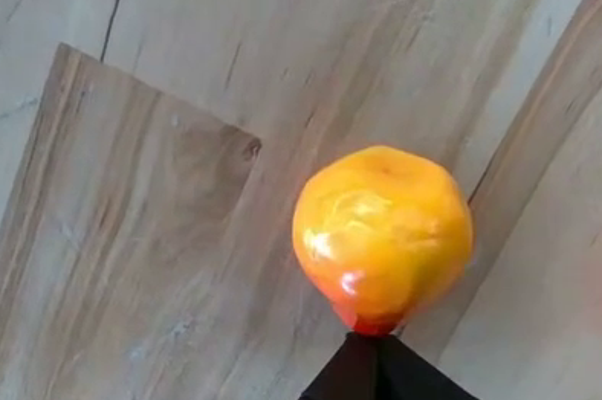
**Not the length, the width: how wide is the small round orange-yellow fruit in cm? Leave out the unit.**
3.2

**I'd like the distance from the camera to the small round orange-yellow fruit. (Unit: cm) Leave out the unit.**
8.6

